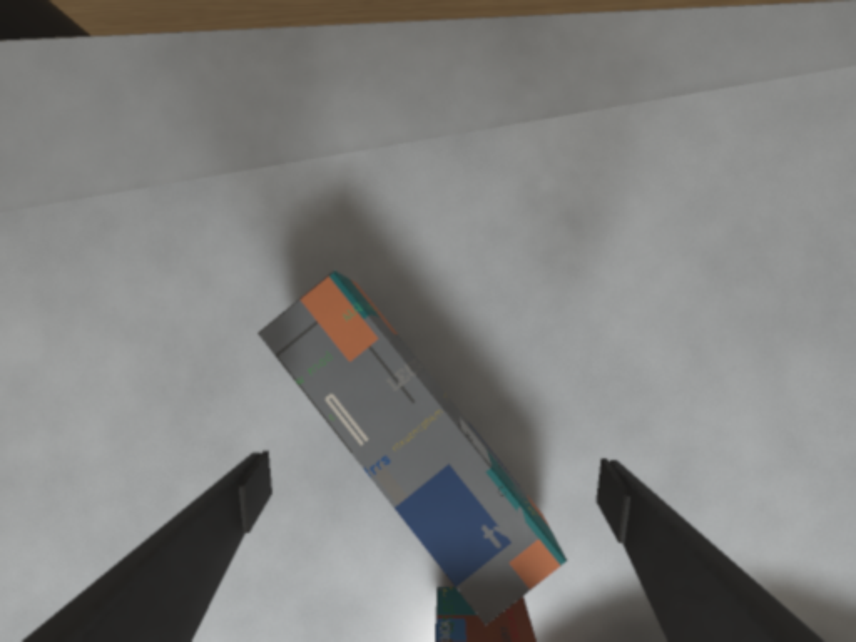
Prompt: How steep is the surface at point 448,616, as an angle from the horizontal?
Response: 90°

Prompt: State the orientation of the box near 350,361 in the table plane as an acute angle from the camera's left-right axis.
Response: 51°

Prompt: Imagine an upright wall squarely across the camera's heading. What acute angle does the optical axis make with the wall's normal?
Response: 87°

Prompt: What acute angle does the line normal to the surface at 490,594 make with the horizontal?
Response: 90°

